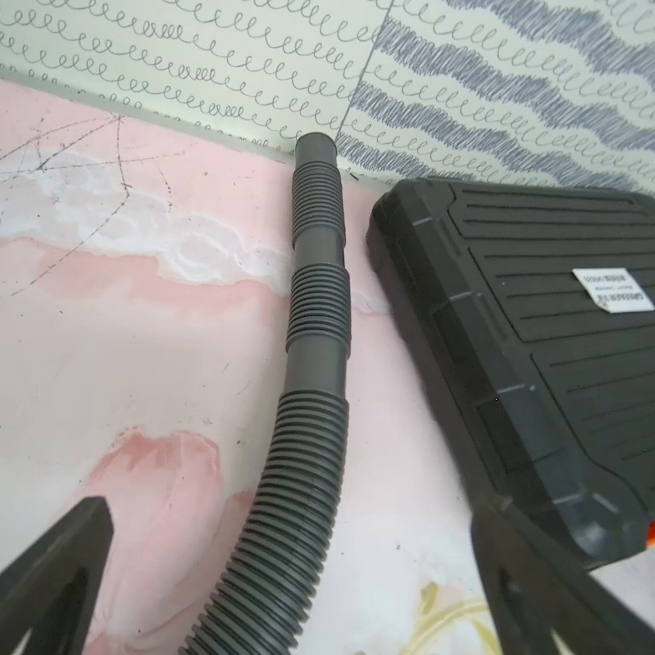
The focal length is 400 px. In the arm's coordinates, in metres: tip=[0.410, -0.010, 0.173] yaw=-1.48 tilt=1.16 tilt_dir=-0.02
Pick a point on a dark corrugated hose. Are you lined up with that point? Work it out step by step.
Dark corrugated hose: at (253, 617)
Spot straight below the gripper: (226, 574)
Offset right in the image ≈ 0.014 m
Offset up in the image ≈ -0.015 m
Image right, in the arm's axes = (cos(yaw), sin(yaw)) = (cos(-1.48), sin(-1.48)) = (0.091, -0.996)
Image up, in the arm's axes = (-sin(yaw), cos(yaw)) = (0.996, 0.091)
Move = offset right × image right + offset up × image up = 0.014 × (0.091, -0.996) + (-0.015) × (0.996, 0.091) = (-0.014, -0.015) m
Goal = tip + move = (0.410, -0.010) + (-0.014, -0.015) = (0.396, -0.025) m
Length of the move = √((-0.014)² + (-0.015)²) = 0.021 m
Lined up (within 0.02 m)? 0.021 ≥ 0.02, so no
